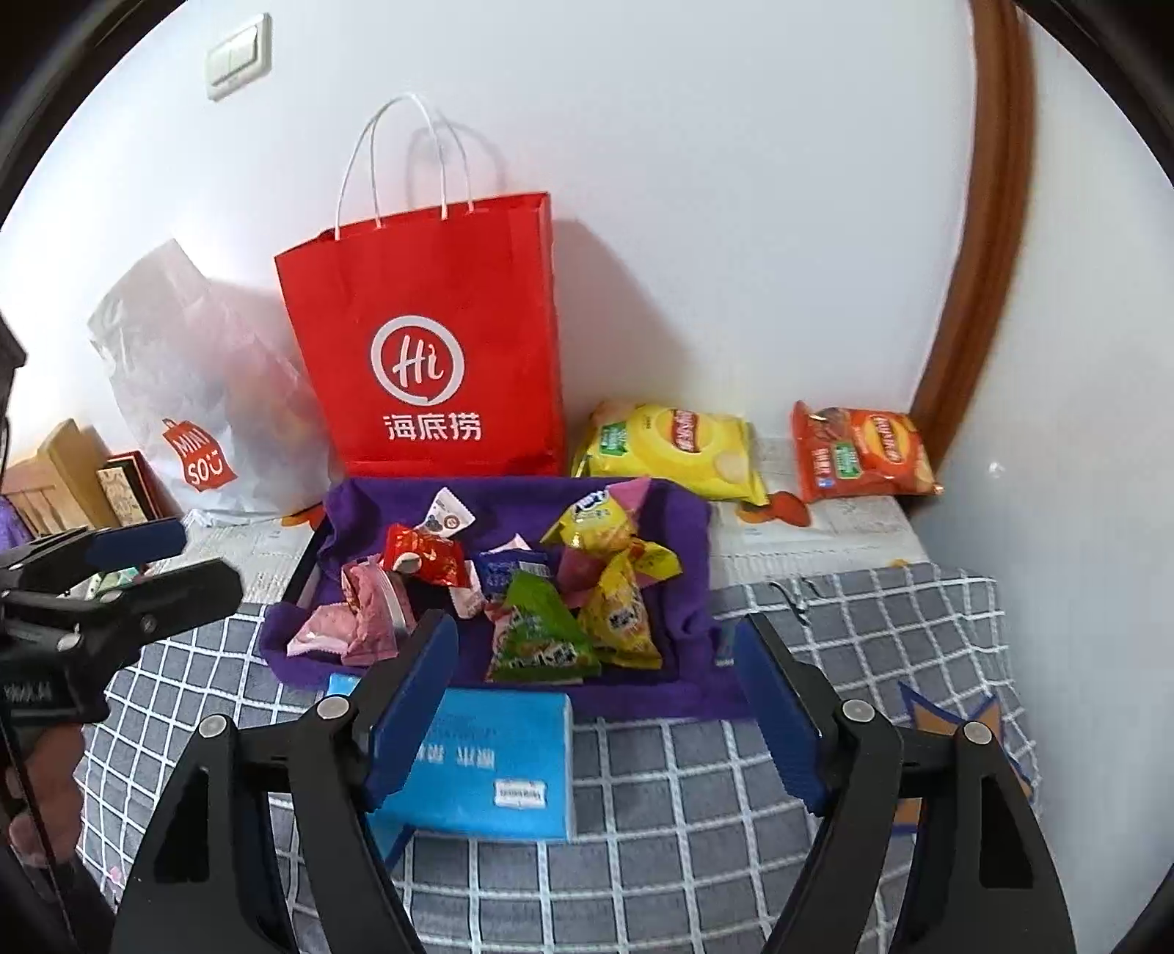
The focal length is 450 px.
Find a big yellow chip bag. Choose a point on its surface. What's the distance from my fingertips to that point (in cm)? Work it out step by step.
Where the fingertips would meet: at (599, 624), depth ~ 12.9 cm
Big yellow chip bag: at (675, 448), depth ~ 43.3 cm
Forward = object depth - fingertip depth = 43.3 - 12.9 = 30.4 cm
Right of the fingertips ~ 7.6 cm
Down from the fingertips ~ -8.6 cm
Straight-line distance = sqrt(forward**2 + right**2 + down**2) = sqrt(30.4**2 + 7.6**2 + (-8.6)**2) = 32.5 cm
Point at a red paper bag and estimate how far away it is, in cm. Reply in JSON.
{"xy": [434, 337], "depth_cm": 32.3}
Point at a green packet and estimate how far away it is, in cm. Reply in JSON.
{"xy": [538, 631], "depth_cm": 25.9}
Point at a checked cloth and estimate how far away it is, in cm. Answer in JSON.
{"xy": [734, 843], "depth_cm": 21.0}
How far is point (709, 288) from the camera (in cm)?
40.8
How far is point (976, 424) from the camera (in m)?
0.402
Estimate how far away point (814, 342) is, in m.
0.443
